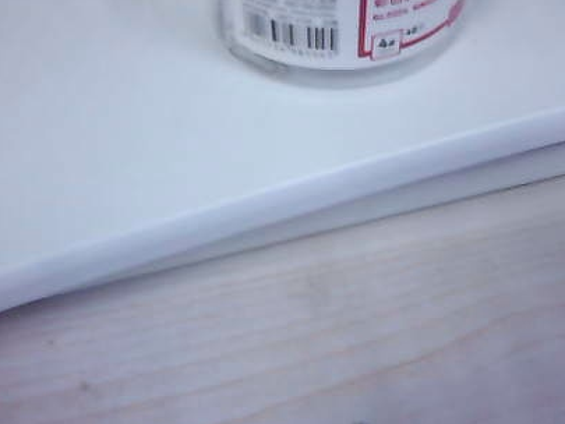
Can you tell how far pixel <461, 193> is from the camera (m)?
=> 0.246
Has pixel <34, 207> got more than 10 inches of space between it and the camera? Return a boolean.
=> False
